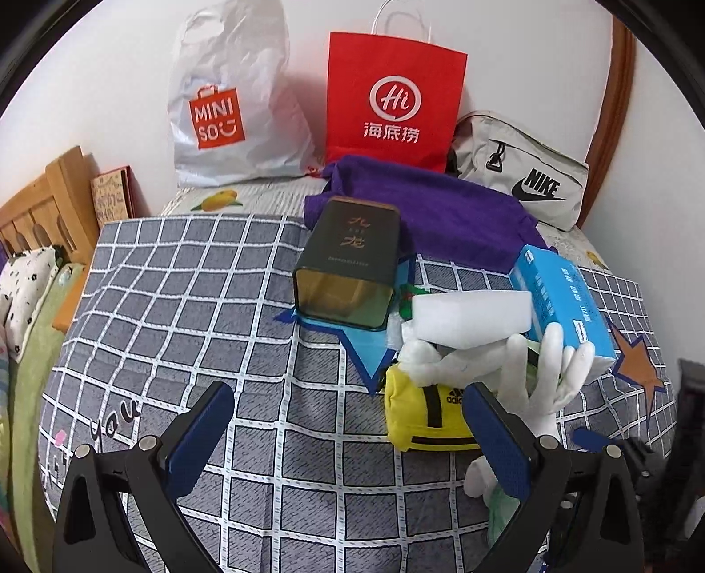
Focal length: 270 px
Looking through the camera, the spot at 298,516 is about 12.4cm away.
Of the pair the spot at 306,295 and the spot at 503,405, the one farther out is the spot at 306,295.
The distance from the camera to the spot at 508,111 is 46.7cm.
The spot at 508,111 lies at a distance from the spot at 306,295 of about 63.3cm.
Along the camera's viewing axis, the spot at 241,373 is 19.5cm out.
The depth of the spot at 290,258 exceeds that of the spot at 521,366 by 14.1cm.
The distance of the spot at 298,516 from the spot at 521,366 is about 17.5cm.
